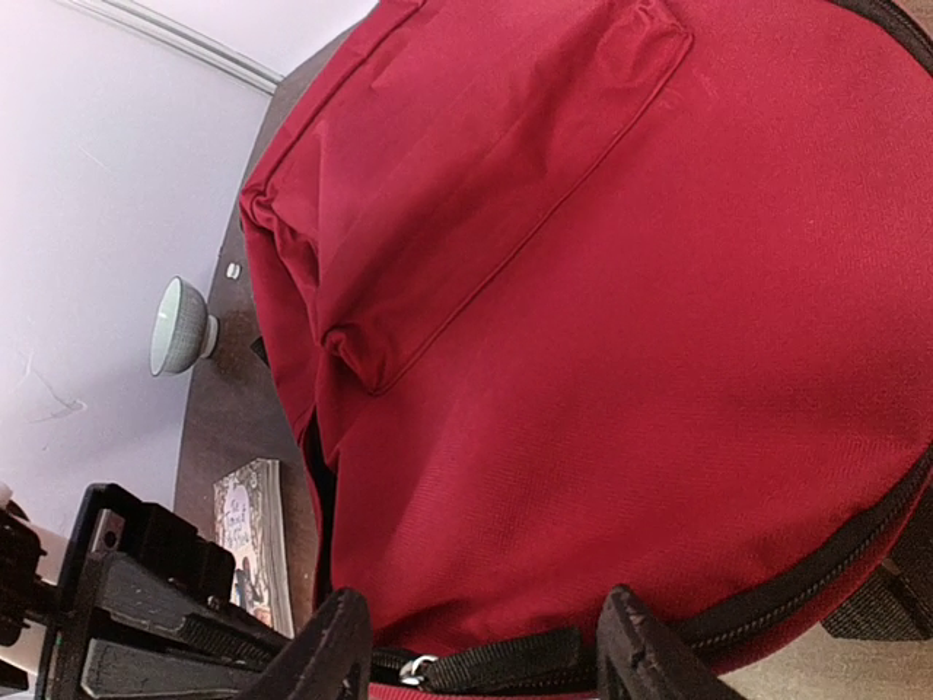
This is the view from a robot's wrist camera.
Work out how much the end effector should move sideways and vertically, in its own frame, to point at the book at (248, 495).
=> Go 178 mm left and 159 mm down.
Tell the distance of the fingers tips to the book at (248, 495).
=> Estimated at 317 mm.
